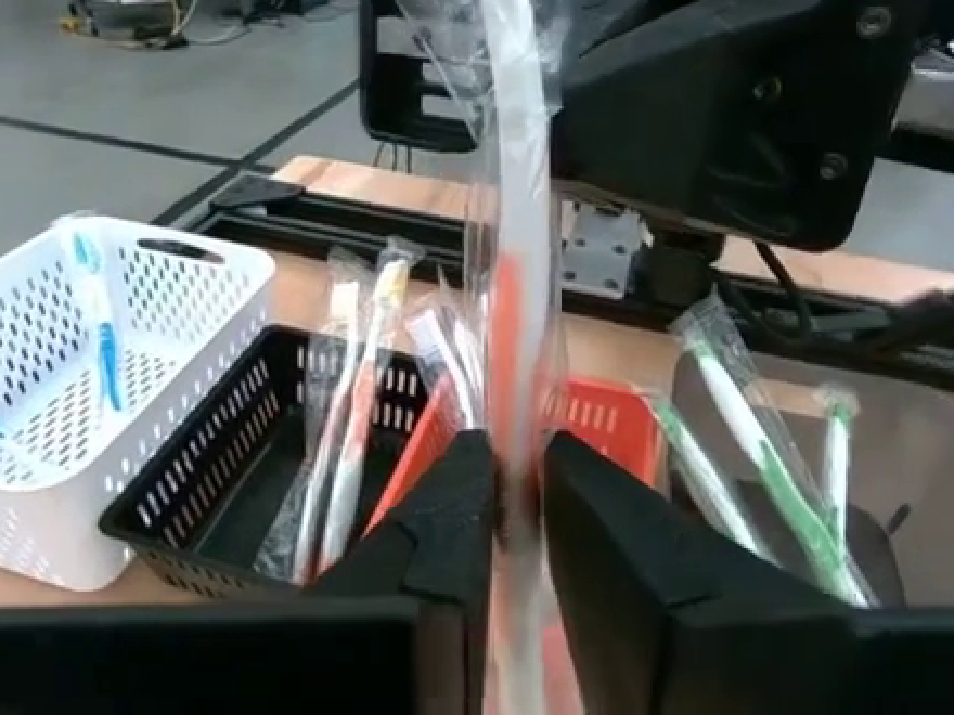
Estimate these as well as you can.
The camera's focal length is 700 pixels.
Since the orange bin near (601, 412) won't move, the toothbrush near (81, 248) must go to the right in the image to meet it.
Looking at the image, the toothbrush near (81, 248) is positioned relative to the orange bin near (601, 412) in this vertical direction: up.
